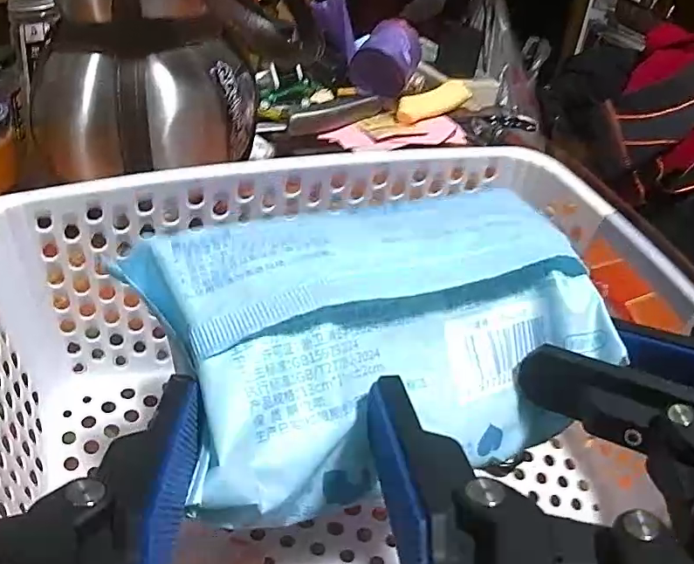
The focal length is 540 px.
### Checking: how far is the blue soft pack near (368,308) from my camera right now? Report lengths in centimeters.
About 13.3 cm.

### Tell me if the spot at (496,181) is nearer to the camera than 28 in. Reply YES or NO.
YES.

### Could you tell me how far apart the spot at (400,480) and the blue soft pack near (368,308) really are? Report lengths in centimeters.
About 5.2 cm.

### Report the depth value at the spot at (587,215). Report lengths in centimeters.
About 26.3 cm.

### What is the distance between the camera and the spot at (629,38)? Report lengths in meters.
About 1.748 m.

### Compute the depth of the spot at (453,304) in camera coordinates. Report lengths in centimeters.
About 14.2 cm.

